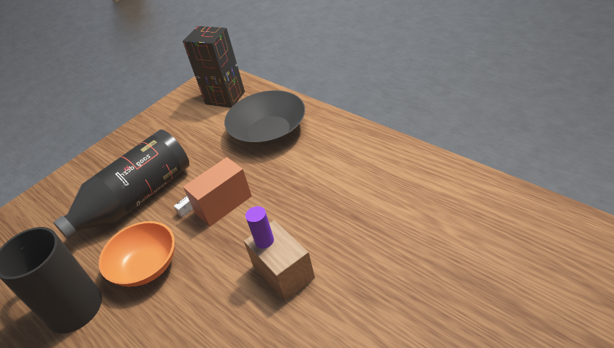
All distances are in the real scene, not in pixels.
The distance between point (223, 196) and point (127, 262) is 5.6 inches.
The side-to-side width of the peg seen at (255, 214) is 0.8 inches.
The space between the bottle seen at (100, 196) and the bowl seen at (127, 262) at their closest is 1.2 inches.
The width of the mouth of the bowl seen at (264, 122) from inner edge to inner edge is 4.7 inches.
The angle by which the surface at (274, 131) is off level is 0°.
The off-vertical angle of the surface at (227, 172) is 90°.
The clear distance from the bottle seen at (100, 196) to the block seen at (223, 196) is 2.4 inches.
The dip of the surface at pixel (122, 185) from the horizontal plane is 50°.
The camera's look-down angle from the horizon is 44°.
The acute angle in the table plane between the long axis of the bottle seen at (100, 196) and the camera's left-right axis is 48°.
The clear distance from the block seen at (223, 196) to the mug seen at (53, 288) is 5.8 inches.
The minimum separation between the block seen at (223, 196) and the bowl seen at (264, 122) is 2.1 inches.
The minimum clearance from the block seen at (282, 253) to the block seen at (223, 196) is 3.6 inches.
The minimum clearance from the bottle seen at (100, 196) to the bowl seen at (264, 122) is 2.7 inches.
